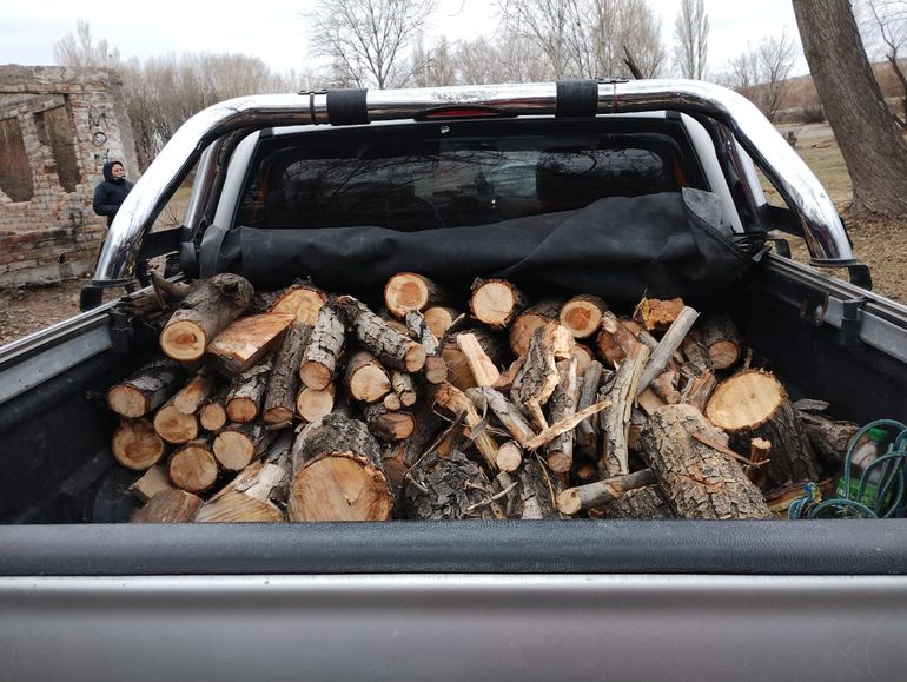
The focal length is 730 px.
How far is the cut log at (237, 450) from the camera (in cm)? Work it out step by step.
Opposite edges: (212, 446), (268, 446)
True size ≈ 19.0 cm
Size in the image = 268 - 212 = 56 px
Distance = focal length × true size / size in the image = 730 × 19.0 / 56 = 247.7 cm
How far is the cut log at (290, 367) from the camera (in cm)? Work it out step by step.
Opposite edges: (297, 320), (275, 428)
True size ≈ 38.6 cm
Size in the image = √((297 - 275)² + (428 - 320)²) = 110 px
Distance = focal length × true size / size in the image = 730 × 38.6 / 110 = 256.2 cm
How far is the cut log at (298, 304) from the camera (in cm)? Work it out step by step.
Opposite edges: (276, 299), (318, 313)
True size ≈ 17.5 cm
Size in the image = √((318 - 276)² + (313 - 299)²) = 44 px
Distance = focal length × true size / size in the image = 730 × 17.5 / 44 = 290.3 cm
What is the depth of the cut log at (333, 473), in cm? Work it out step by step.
Opposite edges: (339, 413), (339, 521)
True size ≈ 27.9 cm
Size in the image = 521 - 413 = 108 px
Distance = focal length × true size / size in the image = 730 × 27.9 / 108 = 188.6 cm
